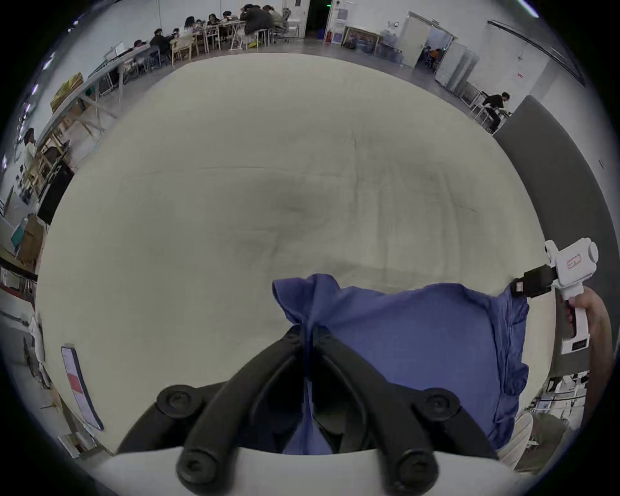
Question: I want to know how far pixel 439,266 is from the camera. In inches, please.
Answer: 8.6 in.

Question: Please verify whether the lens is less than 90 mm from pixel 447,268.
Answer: Nope.

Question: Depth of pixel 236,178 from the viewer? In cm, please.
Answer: 22.7 cm.

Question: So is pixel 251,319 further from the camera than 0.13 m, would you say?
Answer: Yep.

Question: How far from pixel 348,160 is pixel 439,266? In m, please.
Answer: 0.211 m.

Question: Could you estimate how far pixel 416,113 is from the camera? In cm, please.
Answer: 39.7 cm.

